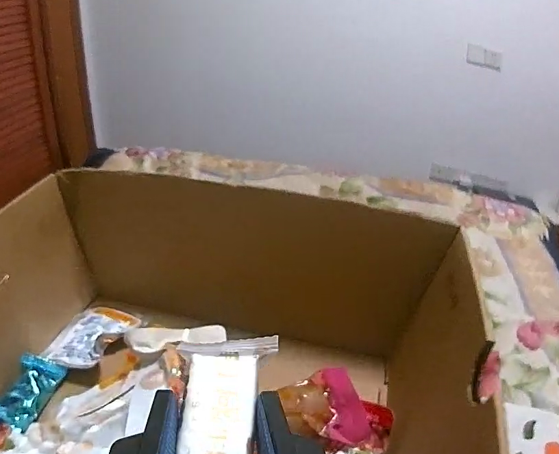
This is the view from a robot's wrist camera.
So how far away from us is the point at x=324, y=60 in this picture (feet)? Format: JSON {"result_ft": 6.0}
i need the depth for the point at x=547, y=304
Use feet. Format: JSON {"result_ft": 2.7}
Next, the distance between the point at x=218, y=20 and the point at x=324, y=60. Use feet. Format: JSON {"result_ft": 1.7}
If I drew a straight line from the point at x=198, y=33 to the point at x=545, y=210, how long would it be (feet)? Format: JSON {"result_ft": 6.2}
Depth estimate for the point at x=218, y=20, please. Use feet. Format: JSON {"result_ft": 5.9}
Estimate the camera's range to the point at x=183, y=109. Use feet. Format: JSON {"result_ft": 6.7}
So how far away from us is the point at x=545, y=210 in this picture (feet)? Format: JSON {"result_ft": 6.0}
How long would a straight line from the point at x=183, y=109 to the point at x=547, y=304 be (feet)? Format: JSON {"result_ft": 6.0}
